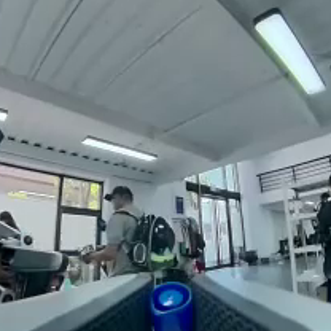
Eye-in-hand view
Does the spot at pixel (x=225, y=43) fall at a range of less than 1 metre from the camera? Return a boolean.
false
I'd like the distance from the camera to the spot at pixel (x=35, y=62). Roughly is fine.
That's 2.1 metres.
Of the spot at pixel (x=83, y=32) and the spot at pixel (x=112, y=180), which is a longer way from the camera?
The farther one is the spot at pixel (x=112, y=180).
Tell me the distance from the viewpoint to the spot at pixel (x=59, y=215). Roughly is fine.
Roughly 4.4 metres.
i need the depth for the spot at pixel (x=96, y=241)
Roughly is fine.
I'd say 4.7 metres.
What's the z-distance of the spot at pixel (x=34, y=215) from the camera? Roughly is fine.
4.1 metres or so.
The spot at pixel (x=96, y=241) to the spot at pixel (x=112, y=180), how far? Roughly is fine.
My estimate is 1.3 metres.
